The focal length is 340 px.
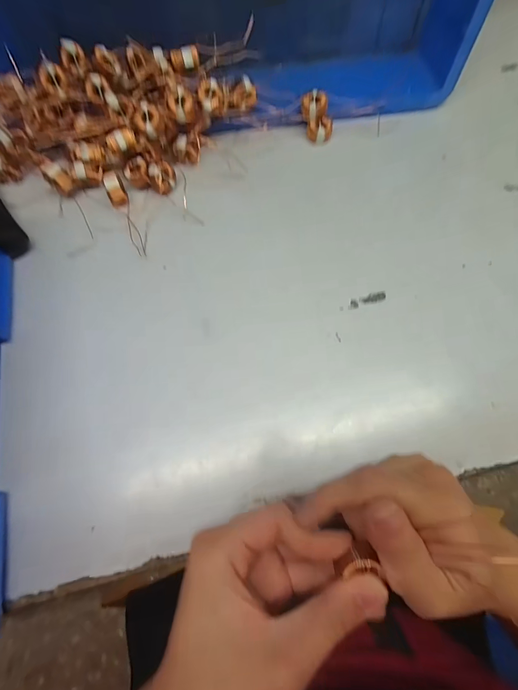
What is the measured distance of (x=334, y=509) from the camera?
0.160m

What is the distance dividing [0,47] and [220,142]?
0.192 meters

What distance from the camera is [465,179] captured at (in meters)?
0.323

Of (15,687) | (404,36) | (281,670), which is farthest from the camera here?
(15,687)

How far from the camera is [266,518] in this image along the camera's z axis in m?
0.171

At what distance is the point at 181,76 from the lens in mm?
314

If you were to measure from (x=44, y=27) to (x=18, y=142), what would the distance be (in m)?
0.101

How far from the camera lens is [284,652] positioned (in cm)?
14.5

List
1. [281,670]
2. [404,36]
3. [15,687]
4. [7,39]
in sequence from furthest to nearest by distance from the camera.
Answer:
[15,687] → [404,36] → [7,39] → [281,670]

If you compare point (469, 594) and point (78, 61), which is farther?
point (78, 61)

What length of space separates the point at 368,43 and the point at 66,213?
35.3cm

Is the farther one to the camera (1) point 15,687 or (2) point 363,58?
(1) point 15,687

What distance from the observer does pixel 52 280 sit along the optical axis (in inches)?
11.51

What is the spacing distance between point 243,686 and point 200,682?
0.73 inches

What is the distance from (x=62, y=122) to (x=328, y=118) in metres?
0.249

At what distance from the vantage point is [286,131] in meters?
0.335

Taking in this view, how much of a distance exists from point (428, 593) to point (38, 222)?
397mm

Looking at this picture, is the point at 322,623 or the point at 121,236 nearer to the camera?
the point at 322,623

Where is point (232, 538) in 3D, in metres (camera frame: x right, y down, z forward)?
(-0.013, 0.095, 0.165)

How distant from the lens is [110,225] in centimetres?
30.9

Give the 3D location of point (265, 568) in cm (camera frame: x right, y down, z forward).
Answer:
(0.3, 12.1, 18.3)

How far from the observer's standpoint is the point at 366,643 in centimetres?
25.3

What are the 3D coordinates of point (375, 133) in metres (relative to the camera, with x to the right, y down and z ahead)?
(0.118, -0.214, 0.339)
